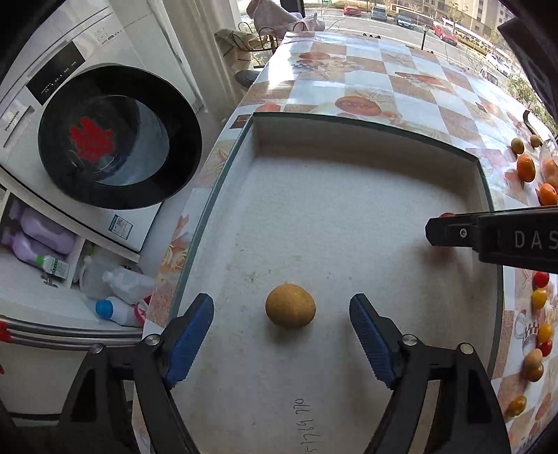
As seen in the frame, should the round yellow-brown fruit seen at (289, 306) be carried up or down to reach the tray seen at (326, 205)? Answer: up
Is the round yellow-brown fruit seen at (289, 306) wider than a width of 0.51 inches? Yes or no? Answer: yes
